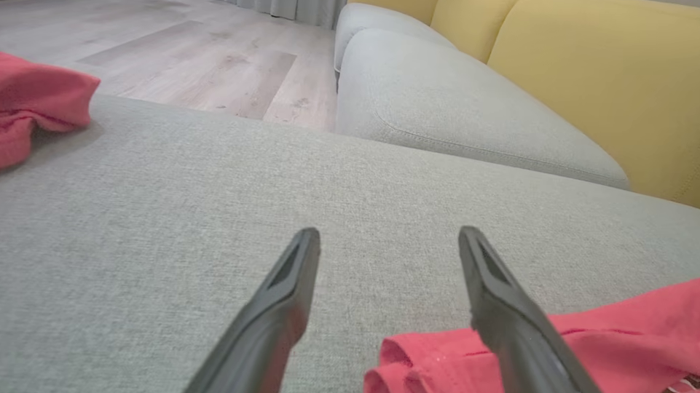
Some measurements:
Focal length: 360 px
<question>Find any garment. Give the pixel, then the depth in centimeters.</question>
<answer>[649, 339], 16.1 centimetres</answer>
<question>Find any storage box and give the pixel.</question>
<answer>Storage box not visible.</answer>
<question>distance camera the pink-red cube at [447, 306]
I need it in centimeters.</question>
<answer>Not in the image.</answer>
